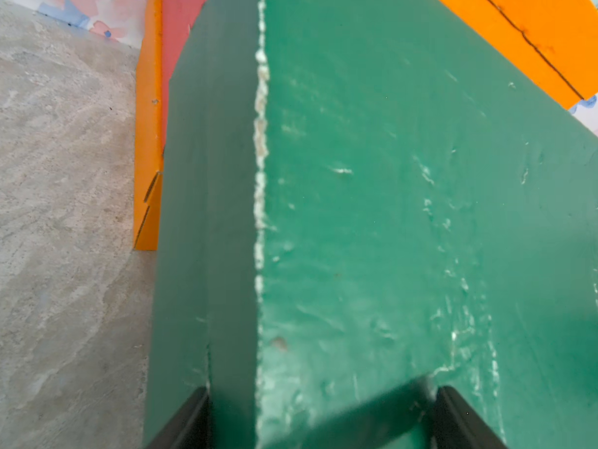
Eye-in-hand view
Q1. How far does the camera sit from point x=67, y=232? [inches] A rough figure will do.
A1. It's about 12 inches away.

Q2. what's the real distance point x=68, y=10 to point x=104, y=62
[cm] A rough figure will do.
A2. approx 8 centimeters

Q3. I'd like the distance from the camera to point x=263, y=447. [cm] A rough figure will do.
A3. Maybe 7 centimeters.

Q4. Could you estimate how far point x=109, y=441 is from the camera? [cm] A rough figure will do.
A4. Around 26 centimeters.

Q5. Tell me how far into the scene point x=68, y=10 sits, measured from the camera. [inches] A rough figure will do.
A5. The camera is 17 inches from point x=68, y=10.

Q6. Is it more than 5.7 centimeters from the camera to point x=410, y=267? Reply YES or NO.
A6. YES

